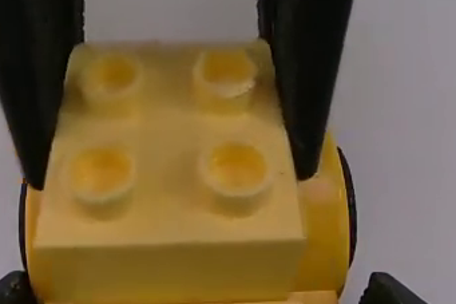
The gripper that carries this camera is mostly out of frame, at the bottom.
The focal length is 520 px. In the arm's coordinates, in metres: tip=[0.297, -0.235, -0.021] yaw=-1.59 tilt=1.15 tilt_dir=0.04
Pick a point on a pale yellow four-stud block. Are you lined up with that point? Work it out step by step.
Pale yellow four-stud block: at (170, 221)
Spot straight below the gripper: (194, 303)
Gap right in the picture: about 0.001 m
Gap up in the picture: about -0.001 m
Picture right, in the arm's axes = (cos(yaw), sin(yaw)) = (cos(-1.59), sin(-1.59)) = (-0.019, -1.000)
Picture up, in the arm's axes = (-sin(yaw), cos(yaw)) = (1.000, -0.019)
Move = gap right * picture right + gap up * picture up = 0.001 * (-0.019, -1.000) + (-0.001) * (1.000, -0.019) = (-0.001, -0.001) m
New position = tip + move = (0.297, -0.235) + (-0.001, -0.001) = (0.296, -0.236) m
Length of the move = sqrt((-0.001)^2 + (-0.001)^2) = 0.001 m
Lined up (within 0.02 m)? 0.001 < 0.02, so yes
